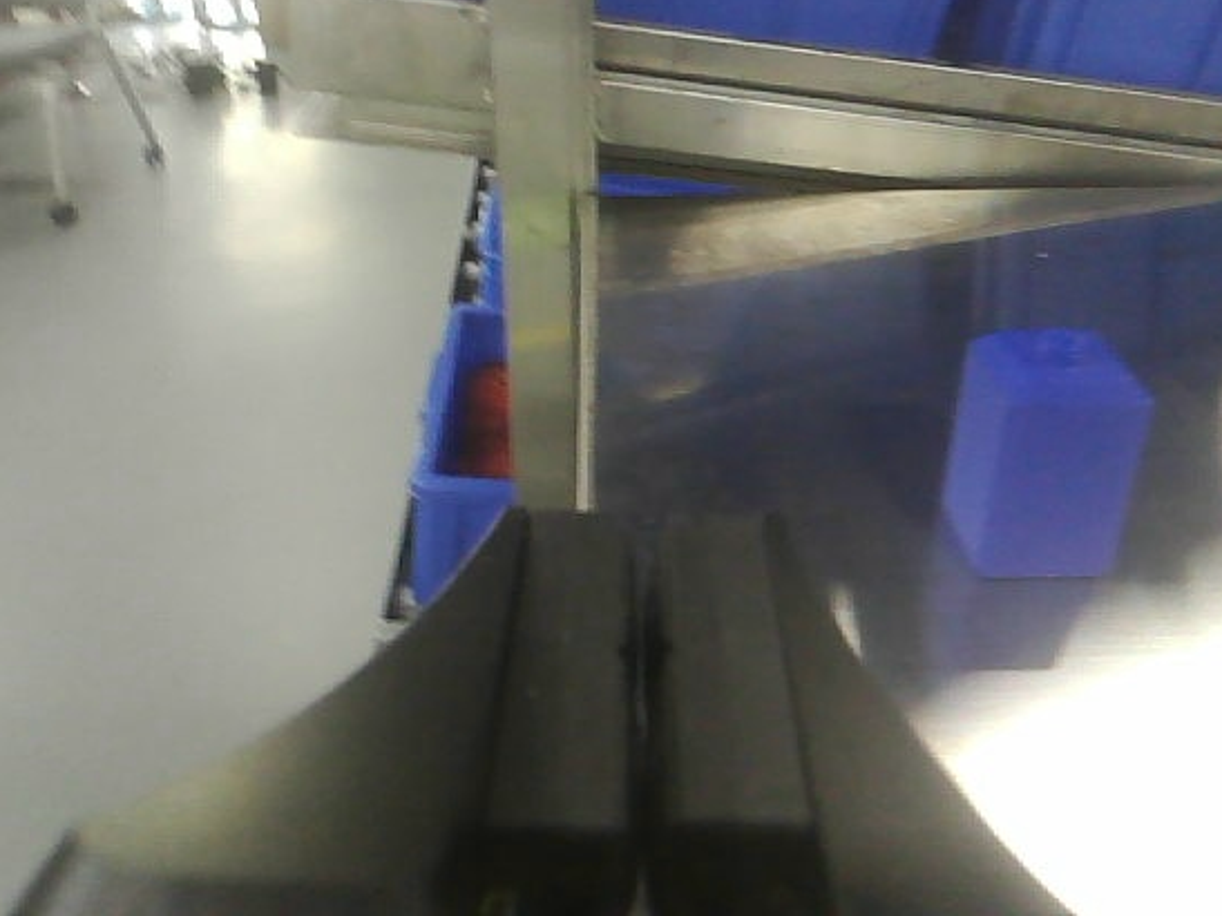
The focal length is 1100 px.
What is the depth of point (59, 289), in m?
2.28
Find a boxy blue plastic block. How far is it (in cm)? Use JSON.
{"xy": [454, 508], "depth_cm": 94.7}
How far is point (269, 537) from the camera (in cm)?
153.1
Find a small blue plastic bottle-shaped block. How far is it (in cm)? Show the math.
Pixel: (1051, 418)
Edge pixels: (1026, 575), (1068, 329)
Span in pixels = sqrt((1068 - 1026)^2 + (575 - 329)^2) = 250 px
Real span ≈ 8.1 cm
Depth = focal length * real span / span in pixels = 1100 * 8.1 / 250 = 35.6 cm
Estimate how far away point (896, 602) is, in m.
0.35
